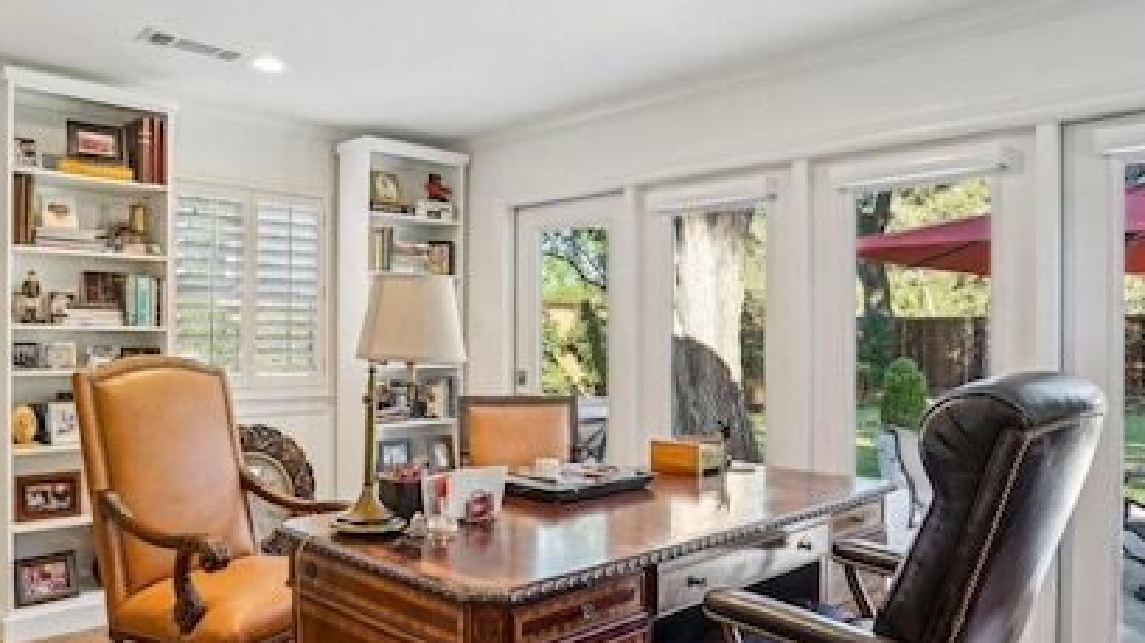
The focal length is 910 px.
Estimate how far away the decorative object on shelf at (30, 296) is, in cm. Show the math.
Opposite edges: (29, 269), (28, 323)
Physical size ≈ 22.9 cm
Size in the image = sqrt((29 - 28)^2 + (323 - 269)^2) = 54 px
Depth = focal length * physical size / size in the image = 910 * 22.9 / 54 = 385.9 cm
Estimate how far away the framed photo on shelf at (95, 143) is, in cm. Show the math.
Opposite edges: (67, 138), (123, 144)
Physical size ≈ 24.9 cm
Size in the image = sqrt((123 - 67)^2 + (144 - 138)^2) = 56 px
Depth = focal length * physical size / size in the image = 910 * 24.9 / 56 = 404.6 cm
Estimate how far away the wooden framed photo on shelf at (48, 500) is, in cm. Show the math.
Opposite edges: (14, 496), (81, 496)
Physical size ≈ 28.7 cm
Size in the image = 81 - 14 = 67 px
Depth = focal length * physical size / size in the image = 910 * 28.7 / 67 = 389.8 cm
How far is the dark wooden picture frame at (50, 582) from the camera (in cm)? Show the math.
Opposite edges: (14, 578), (79, 578)
Physical size ≈ 27.3 cm
Size in the image = 79 - 14 = 65 px
Depth = focal length * physical size / size in the image = 910 * 27.3 / 65 = 382.2 cm
